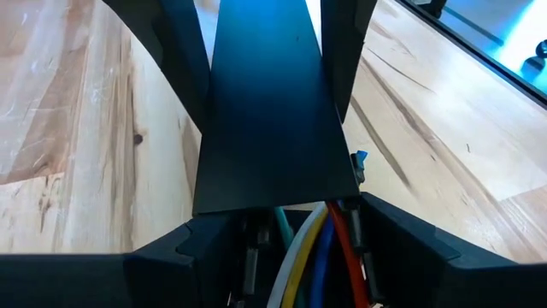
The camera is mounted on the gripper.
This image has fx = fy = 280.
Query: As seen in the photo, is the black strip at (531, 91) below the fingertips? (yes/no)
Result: No
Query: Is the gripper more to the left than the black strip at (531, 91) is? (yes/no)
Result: Yes
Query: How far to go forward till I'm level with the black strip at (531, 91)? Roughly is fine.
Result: ~4 in
